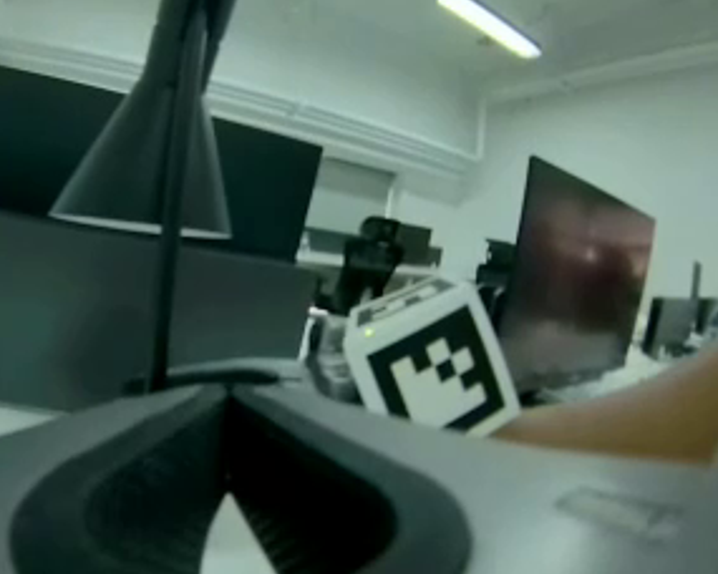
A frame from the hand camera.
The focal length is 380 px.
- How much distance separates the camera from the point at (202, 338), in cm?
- ~48 cm.
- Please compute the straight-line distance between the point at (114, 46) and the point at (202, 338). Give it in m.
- ~3.43 m.
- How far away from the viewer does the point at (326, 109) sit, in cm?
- ~345 cm.
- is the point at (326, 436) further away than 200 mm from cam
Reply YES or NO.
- NO.
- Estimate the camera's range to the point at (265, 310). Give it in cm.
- ~52 cm.
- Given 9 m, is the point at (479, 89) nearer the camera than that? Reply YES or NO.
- YES.
